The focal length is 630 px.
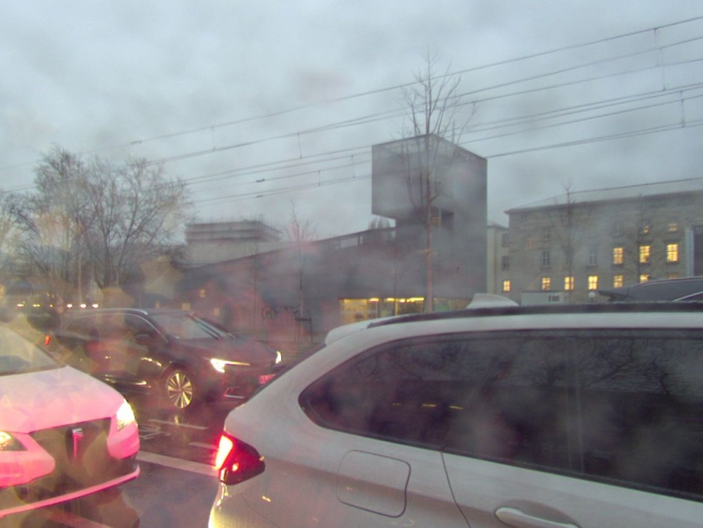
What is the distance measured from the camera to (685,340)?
72.8 inches

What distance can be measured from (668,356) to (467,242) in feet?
156

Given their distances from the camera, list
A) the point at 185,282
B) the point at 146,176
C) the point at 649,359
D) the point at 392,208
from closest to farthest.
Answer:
the point at 649,359
the point at 392,208
the point at 185,282
the point at 146,176

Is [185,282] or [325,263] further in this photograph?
[185,282]

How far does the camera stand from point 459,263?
47.3 m

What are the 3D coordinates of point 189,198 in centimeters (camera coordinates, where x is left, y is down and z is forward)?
(2021, -804, 7697)

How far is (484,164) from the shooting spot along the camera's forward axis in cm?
5191

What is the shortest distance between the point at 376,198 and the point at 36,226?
36341mm

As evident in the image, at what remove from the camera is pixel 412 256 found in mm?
44536

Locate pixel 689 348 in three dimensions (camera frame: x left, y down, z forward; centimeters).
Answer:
(-88, 22, 183)

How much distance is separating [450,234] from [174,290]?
26777mm

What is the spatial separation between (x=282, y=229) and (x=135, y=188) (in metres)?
55.6

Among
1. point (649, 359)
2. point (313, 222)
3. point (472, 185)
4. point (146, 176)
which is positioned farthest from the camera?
point (146, 176)

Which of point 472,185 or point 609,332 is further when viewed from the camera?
point 472,185

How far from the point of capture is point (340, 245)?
157 ft

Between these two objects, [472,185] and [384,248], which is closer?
[384,248]

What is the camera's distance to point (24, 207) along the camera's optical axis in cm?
6185

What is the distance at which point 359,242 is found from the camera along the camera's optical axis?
154ft

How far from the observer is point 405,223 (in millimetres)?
48920

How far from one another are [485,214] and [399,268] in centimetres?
1046

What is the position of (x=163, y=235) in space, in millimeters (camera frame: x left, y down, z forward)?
(23664, -3577, 76997)

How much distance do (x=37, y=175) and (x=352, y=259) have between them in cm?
4748

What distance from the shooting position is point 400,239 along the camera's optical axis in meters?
45.0
